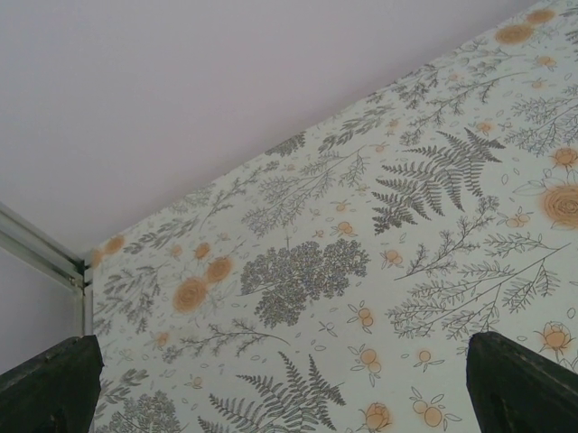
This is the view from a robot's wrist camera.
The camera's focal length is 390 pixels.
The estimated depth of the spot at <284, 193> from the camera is 45.5 centimetres.
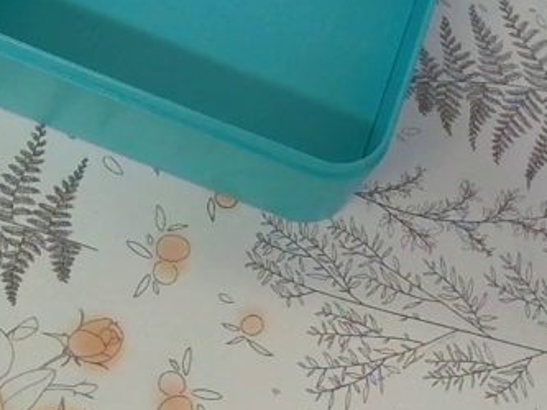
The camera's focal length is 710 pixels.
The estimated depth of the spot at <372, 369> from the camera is 27.6 centimetres.
